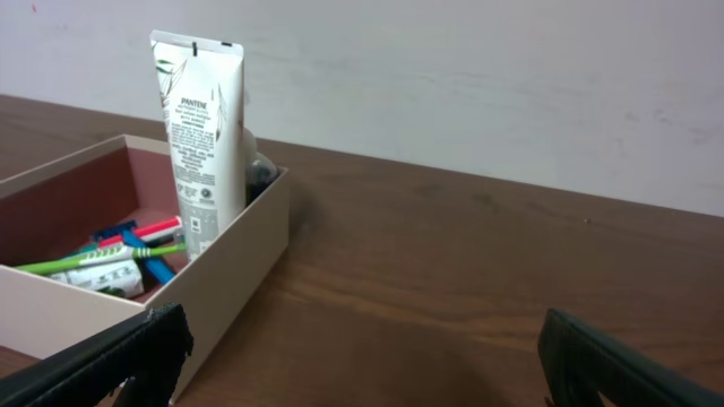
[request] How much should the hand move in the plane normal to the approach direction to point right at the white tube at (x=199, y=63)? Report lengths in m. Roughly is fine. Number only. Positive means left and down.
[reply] [+0.10, -0.05]
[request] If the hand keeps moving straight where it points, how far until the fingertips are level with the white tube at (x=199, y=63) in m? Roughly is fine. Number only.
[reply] 0.18
